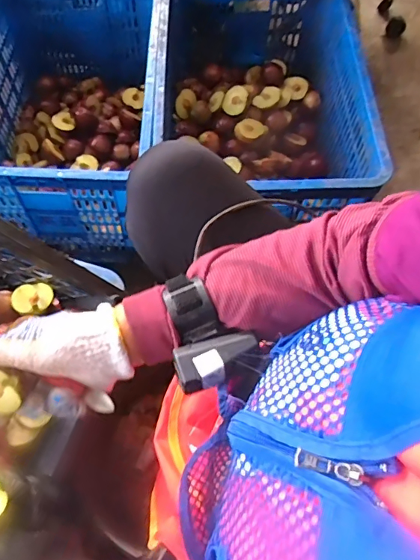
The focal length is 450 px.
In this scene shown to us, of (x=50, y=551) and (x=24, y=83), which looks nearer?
(x=50, y=551)

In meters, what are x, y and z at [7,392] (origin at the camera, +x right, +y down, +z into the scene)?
(-0.167, 0.092, 0.364)

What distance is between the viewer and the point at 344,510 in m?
0.237

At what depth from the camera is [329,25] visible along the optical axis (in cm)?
92.9

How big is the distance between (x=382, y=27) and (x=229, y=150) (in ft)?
2.274

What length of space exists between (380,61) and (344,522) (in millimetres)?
1312

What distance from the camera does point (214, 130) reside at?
981mm

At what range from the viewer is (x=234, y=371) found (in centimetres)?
36.5

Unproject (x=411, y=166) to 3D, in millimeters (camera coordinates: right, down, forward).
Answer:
(468, -269, 1094)

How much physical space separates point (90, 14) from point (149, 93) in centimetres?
37.8

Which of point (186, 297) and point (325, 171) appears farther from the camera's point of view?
point (325, 171)

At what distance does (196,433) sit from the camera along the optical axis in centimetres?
50.6

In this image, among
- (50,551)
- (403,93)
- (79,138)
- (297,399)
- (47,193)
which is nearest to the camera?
(297,399)

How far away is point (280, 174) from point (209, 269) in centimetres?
64.9

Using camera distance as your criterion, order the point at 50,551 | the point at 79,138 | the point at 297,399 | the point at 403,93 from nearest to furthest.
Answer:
the point at 297,399
the point at 50,551
the point at 79,138
the point at 403,93

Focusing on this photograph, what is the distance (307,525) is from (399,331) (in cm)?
11.4

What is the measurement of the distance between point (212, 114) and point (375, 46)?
0.605 m

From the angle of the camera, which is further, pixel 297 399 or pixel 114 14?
pixel 114 14

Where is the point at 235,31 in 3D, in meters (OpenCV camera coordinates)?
(0.059, -0.585, 1.036)

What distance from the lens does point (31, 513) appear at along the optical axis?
336 millimetres

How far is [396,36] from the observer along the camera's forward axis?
128.6 centimetres

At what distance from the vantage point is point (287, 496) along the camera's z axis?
26.9cm

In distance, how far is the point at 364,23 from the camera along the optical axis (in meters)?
1.298
